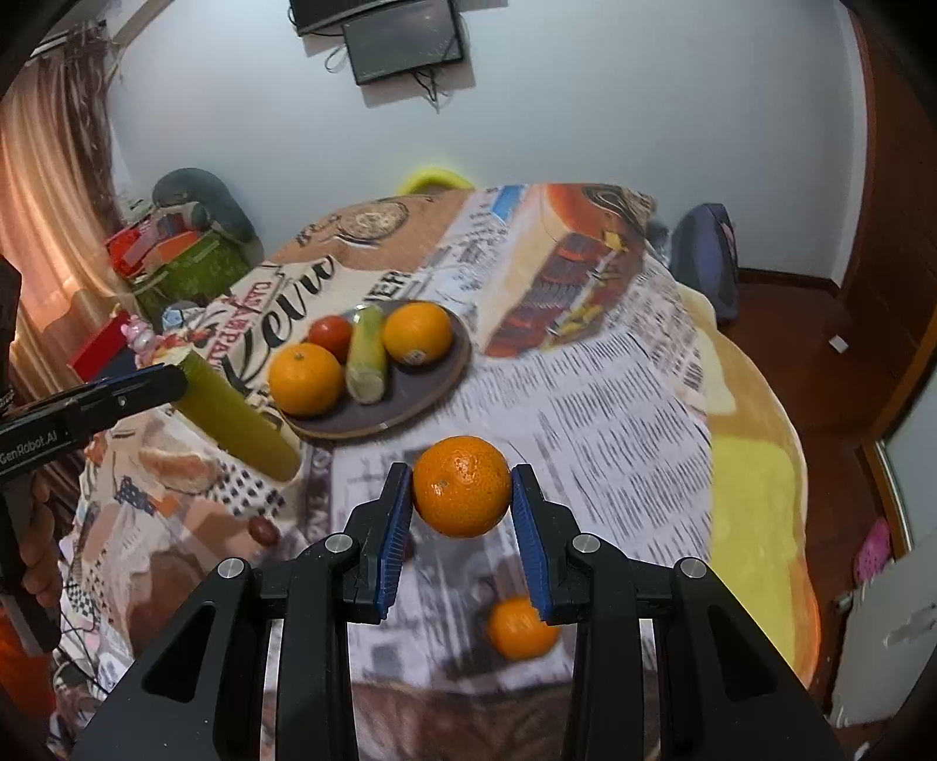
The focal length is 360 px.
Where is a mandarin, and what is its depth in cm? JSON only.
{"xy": [461, 485], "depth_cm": 10.5}
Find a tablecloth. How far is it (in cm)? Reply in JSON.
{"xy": [586, 397], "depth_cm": 27.5}
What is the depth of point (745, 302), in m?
1.185
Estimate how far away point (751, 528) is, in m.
0.177
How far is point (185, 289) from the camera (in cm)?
116.4
